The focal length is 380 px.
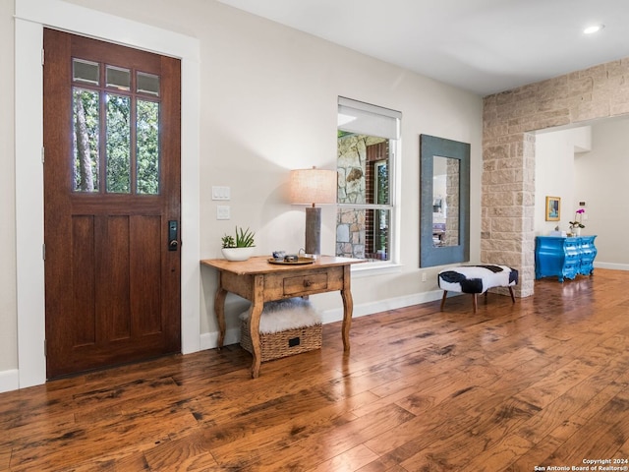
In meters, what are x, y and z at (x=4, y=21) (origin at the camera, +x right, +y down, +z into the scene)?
(-1.84, -1.28, 2.24)

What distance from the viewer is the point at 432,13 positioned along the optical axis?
124 inches

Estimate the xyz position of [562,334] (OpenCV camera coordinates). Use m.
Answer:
(2.27, 0.90, 3.44)

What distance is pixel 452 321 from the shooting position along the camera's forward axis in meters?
3.90

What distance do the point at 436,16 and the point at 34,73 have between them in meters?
3.03

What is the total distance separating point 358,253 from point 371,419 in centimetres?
255

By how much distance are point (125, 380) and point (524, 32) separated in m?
4.38

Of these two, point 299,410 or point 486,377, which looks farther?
point 486,377

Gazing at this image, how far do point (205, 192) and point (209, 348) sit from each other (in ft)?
4.10

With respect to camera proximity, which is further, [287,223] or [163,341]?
[287,223]

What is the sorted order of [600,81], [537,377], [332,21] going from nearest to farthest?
[537,377] → [332,21] → [600,81]

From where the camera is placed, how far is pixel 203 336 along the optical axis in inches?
118

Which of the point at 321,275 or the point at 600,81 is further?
the point at 600,81

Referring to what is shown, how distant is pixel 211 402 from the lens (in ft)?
7.10

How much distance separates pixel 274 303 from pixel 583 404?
209cm

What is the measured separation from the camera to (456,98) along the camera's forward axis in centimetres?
497

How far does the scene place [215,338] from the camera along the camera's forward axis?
3.06 m

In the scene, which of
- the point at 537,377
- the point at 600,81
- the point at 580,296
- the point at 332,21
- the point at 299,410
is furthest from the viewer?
the point at 580,296

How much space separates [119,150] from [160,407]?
5.60 feet

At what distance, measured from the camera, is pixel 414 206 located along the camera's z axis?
14.9 ft

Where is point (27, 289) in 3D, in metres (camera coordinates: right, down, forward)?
(-1.78, 0.33, 2.33)

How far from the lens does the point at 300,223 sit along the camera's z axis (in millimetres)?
3506

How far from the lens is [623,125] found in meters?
7.62
